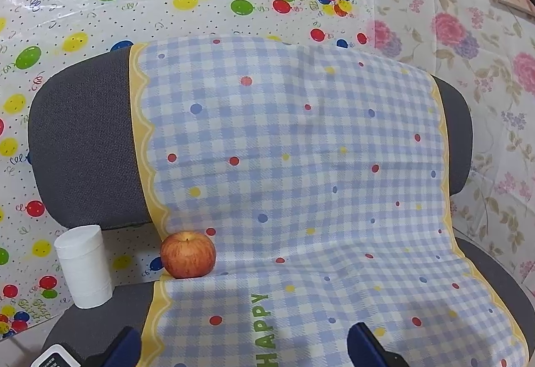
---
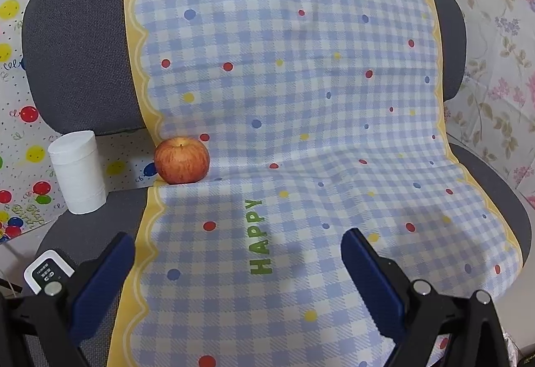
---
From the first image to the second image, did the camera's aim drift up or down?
down
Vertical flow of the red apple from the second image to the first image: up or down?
down
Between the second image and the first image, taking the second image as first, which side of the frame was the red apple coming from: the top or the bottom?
the top
